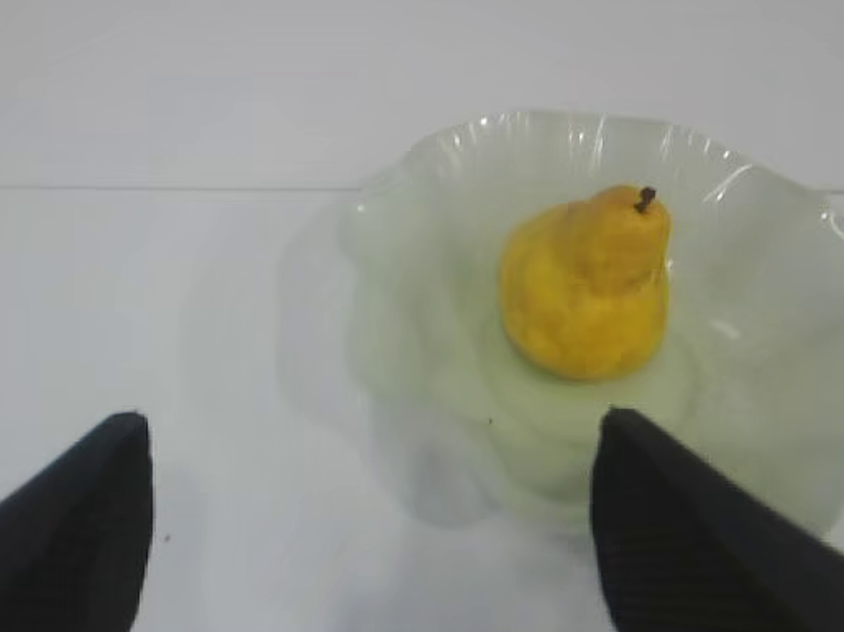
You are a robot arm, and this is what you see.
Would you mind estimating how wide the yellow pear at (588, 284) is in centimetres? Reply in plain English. 6.8 cm or so.
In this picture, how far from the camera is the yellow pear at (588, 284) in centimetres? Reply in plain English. About 30.5 cm.
